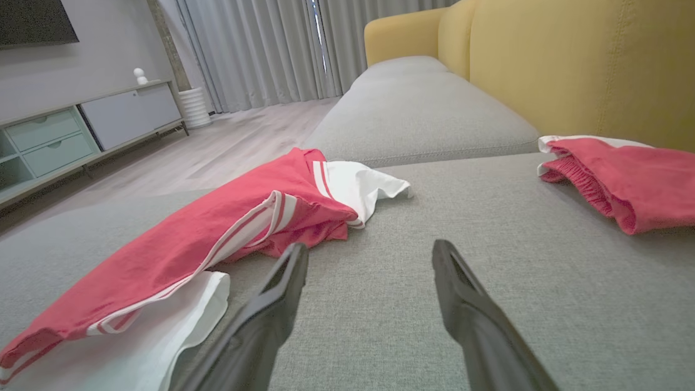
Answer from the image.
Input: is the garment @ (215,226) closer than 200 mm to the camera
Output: Nope
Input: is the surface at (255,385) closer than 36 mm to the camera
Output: Nope
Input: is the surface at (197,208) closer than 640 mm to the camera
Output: Yep
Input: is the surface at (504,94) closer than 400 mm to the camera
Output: Nope
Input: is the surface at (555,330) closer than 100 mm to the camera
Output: Nope
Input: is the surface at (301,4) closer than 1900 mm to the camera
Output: Nope
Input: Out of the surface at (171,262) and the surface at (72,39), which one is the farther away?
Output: The surface at (72,39)
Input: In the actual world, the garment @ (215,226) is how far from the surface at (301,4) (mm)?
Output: About 3668 mm
